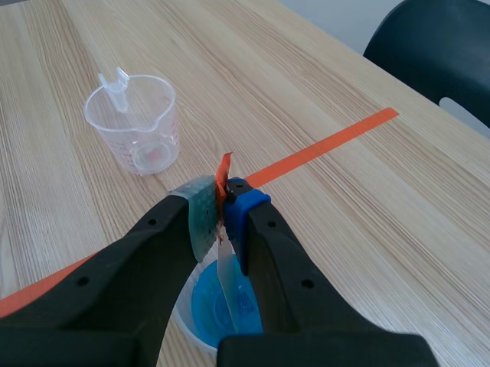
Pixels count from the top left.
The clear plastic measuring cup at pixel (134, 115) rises 9 cm from the work surface.
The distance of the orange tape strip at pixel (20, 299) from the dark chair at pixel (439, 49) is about 68 cm.
